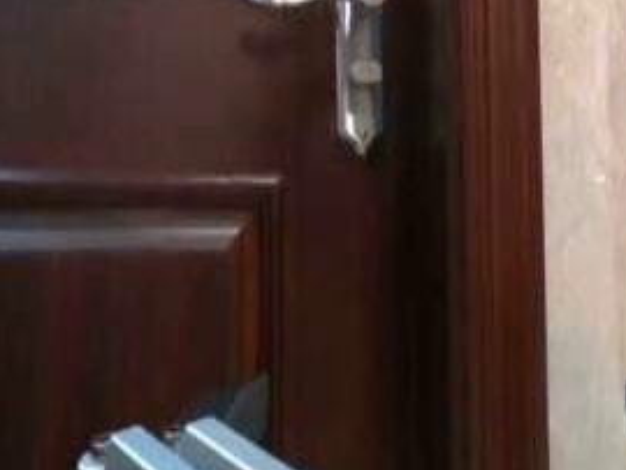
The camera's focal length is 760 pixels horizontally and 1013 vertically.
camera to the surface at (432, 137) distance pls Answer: 25.2 inches
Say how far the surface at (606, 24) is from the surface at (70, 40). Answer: 17.7 inches
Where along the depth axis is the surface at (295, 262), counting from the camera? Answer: 26.3 inches
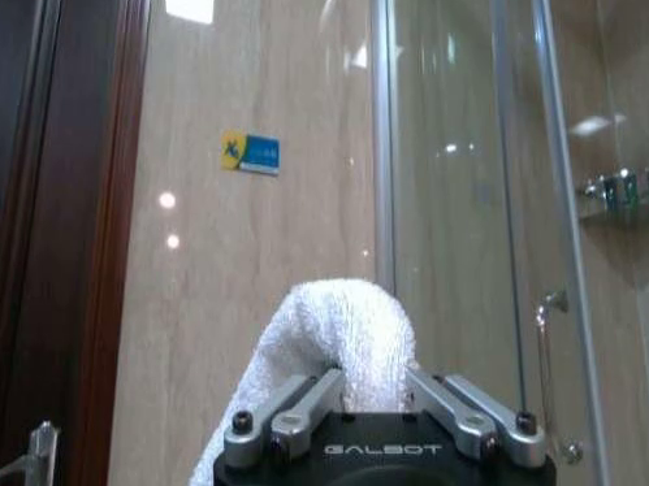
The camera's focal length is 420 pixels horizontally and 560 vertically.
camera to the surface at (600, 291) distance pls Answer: 46.5 inches
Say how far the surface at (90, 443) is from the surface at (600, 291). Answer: 50.3 inches
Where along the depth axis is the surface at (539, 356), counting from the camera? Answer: 21.4 inches
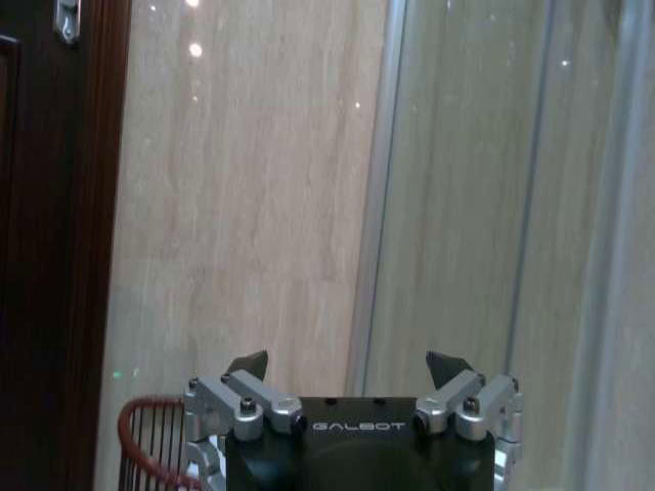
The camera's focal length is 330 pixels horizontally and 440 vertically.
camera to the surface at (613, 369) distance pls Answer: 14.3 inches
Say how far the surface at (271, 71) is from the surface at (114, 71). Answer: 10.9 inches
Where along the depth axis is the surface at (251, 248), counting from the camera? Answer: 26.9 inches
